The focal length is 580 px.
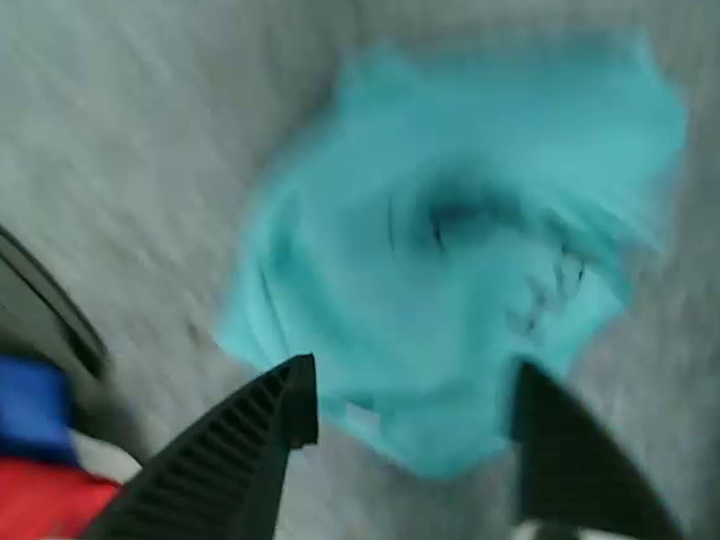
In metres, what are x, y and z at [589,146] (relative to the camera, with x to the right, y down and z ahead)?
(0.093, -0.050, 0.236)

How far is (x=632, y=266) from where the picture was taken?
0.823ft

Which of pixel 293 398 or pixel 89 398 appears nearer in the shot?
pixel 293 398

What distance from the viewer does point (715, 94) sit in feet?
0.81

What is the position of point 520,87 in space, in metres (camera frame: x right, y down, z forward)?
(0.065, -0.074, 0.239)

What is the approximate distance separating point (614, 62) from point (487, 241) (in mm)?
90

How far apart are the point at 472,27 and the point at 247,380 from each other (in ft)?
0.60

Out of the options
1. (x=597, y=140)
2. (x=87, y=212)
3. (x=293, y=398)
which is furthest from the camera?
(x=87, y=212)

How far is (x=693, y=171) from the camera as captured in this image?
0.811 ft

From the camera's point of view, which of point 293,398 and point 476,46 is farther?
point 476,46

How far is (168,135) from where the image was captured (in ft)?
0.85

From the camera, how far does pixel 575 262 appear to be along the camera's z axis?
23.2 centimetres

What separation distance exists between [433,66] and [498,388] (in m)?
0.14

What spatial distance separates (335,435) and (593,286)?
12.8 cm

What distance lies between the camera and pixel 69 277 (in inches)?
10.46

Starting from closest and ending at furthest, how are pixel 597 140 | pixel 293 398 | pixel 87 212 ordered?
1. pixel 293 398
2. pixel 597 140
3. pixel 87 212

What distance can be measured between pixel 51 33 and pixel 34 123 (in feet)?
0.14

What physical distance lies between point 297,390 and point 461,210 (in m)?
0.15

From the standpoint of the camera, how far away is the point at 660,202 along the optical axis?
0.25 metres

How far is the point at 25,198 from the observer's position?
0.27m

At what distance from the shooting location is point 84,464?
264 millimetres

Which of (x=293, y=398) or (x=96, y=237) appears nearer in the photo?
(x=293, y=398)

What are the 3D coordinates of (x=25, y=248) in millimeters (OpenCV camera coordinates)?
(-154, -10, 266)
